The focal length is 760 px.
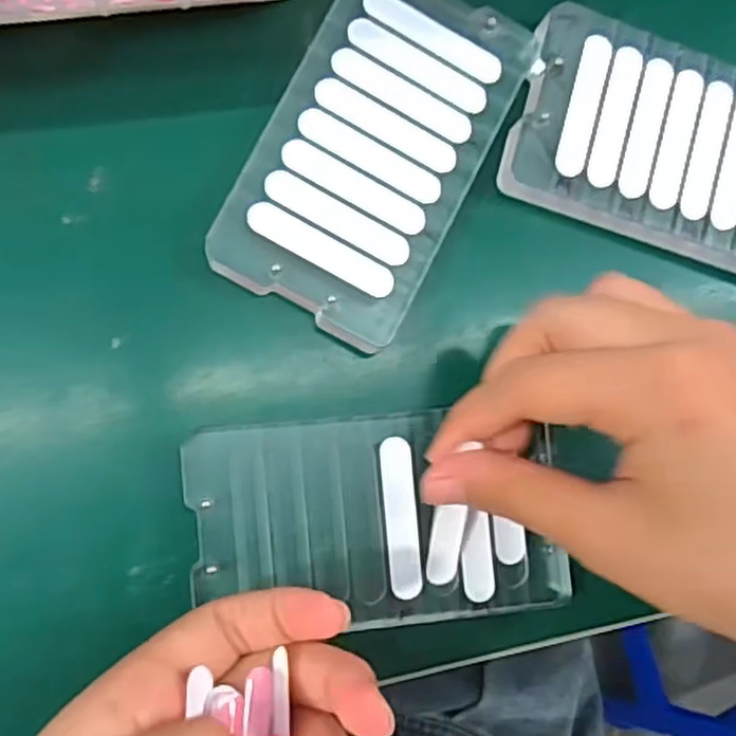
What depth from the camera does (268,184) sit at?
24.9cm

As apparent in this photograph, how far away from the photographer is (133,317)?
245mm

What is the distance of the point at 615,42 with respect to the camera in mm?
282

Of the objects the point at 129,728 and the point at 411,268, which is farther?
the point at 411,268

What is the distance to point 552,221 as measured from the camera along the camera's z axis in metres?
0.290

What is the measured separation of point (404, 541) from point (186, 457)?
0.075 meters

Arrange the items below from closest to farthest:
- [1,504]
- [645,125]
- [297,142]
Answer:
[1,504] < [297,142] < [645,125]

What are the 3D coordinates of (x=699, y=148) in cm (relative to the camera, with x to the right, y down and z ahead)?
(11.6, -7.7, 28.4)

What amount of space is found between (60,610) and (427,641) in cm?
12.1

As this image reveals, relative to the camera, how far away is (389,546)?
0.790 feet

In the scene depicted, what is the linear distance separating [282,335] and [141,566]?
0.088m

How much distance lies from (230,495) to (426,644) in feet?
0.282

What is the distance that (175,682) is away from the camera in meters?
0.184

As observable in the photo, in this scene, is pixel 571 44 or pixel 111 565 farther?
pixel 571 44

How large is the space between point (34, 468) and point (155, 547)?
46 mm

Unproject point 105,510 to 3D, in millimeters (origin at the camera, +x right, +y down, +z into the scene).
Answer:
(-84, 45, 234)

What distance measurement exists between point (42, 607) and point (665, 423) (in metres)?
0.187

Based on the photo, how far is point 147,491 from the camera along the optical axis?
237 mm

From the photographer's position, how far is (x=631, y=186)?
27.7 centimetres

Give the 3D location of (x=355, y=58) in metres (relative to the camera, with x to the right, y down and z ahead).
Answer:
(-0.005, -0.102, 0.261)

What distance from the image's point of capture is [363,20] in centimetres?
26.4

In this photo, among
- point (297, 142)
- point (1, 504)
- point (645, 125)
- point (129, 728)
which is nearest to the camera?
point (129, 728)

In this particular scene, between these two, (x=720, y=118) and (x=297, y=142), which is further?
(x=720, y=118)
